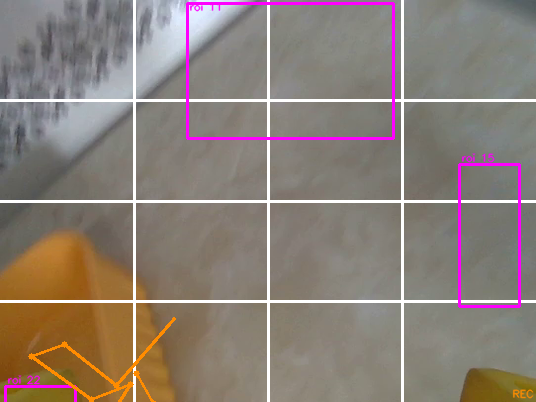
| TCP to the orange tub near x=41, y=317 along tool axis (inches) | 7.4 |
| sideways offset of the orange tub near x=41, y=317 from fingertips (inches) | left by 7.3 |
